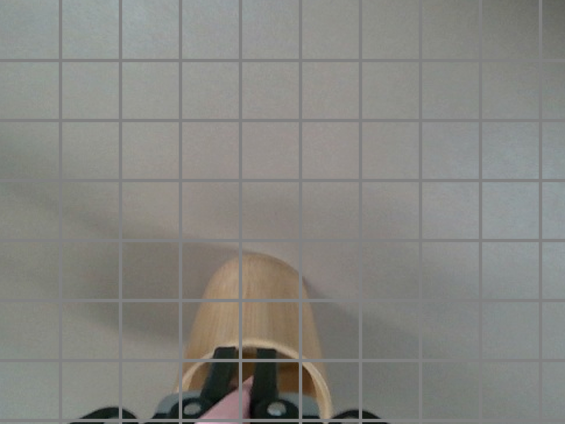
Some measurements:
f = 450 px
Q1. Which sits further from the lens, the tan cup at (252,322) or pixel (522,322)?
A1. Pixel (522,322), by depth.

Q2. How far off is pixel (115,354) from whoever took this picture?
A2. Roughly 13.8 inches.

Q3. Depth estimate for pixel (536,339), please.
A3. I'd say 14.2 inches.

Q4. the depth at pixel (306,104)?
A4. 12.2 inches or so.

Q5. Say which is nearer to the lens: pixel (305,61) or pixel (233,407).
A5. Should be pixel (233,407).

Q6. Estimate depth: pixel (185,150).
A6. Roughly 12.4 inches from the viewpoint.

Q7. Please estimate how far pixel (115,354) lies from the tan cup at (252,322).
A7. Best guess: 6.7 inches.

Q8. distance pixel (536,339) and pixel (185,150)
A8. 12.3 inches

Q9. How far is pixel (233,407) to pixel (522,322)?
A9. Close to 12.4 inches.

